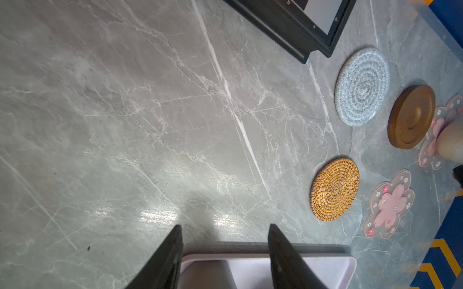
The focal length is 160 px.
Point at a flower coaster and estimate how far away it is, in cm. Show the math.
Position in the image: (393, 197)
Endpoints: (379, 235), (403, 169)
Size in pixels = sqrt((403 - 379)**2 + (235 - 169)**2) = 70 px
Actual size ~ 14.4 cm
Depth = focal length * actual size / size in pixels = 160 * 14.4 / 70 = 32.9 cm
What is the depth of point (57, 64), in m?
0.14
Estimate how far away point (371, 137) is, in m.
0.28
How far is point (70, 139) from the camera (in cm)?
15.1
